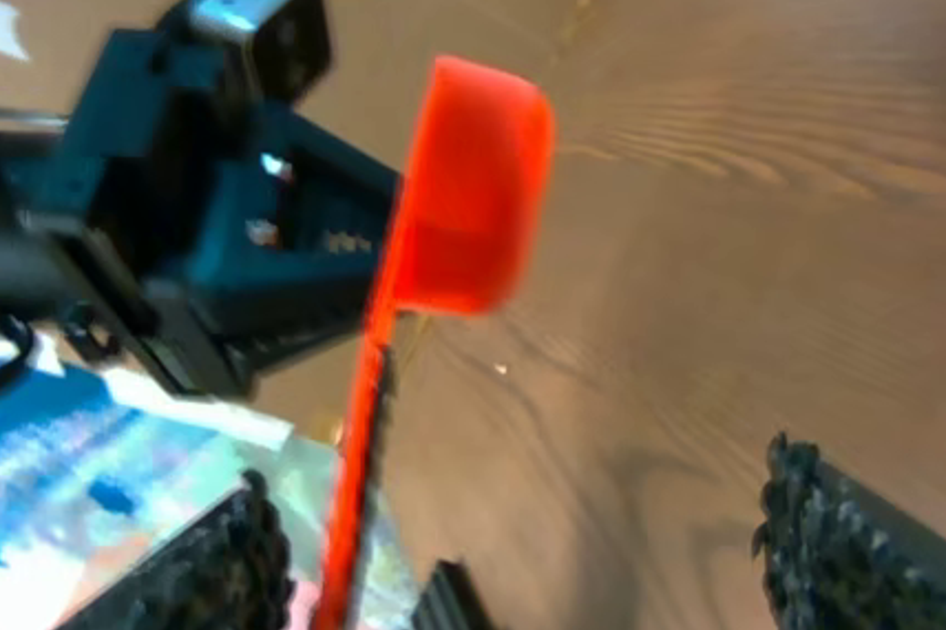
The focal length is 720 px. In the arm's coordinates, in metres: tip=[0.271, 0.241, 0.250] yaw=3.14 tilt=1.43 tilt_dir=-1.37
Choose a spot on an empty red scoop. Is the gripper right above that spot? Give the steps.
Empty red scoop: pixel (471, 184)
Where the gripper would land: below the picture
Offset right in the picture ≈ 0.002 m
Offset up in the picture ≈ 0.076 m
Picture right, in the arm's axes = (cos(yaw), sin(yaw)) = (cos(3.14), sin(3.14)) = (-1.000, 0.002)
Picture up, in the arm's axes = (-sin(yaw), cos(yaw)) = (-0.002, -1.000)
Move = offset right × picture right + offset up × picture up = 0.002 × (-1.000, 0.002) + 0.076 × (-0.002, -1.000) = (-0.002, -0.076) m
Goal = tip + move = (0.271, 0.241) + (-0.002, -0.076) = (0.269, 0.165) m
Distance to move = √((-0.002)² + (-0.076)²) = 0.076 m
Lined up (within 0.02 m)? 0.076 ≥ 0.02, so no
